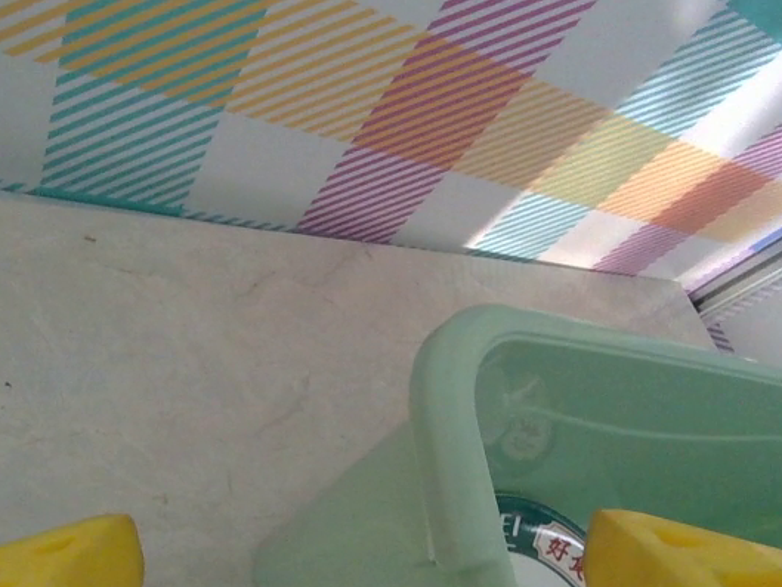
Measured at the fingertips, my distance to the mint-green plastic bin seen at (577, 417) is 7.0 in.
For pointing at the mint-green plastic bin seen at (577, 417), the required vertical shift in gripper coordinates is down.
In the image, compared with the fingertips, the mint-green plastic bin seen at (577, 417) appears higher.
